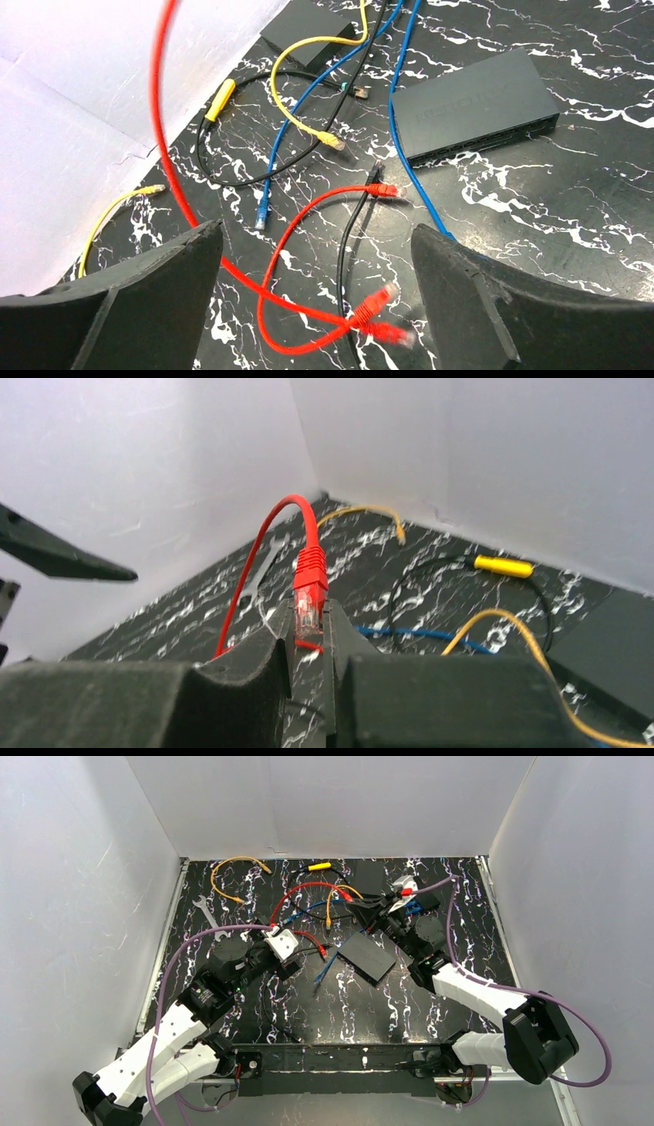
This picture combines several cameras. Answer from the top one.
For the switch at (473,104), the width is 0.102 m.
